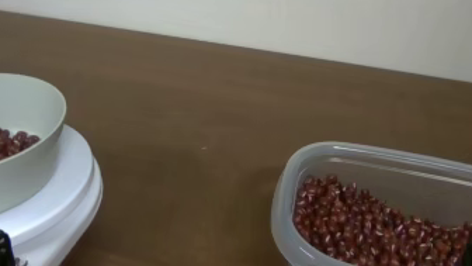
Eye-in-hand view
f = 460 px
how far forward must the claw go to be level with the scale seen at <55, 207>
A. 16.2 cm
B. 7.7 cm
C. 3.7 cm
A
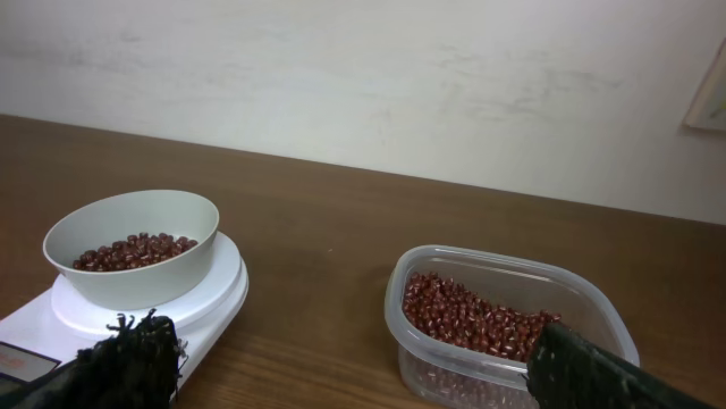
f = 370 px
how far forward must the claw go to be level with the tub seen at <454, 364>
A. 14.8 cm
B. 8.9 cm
B
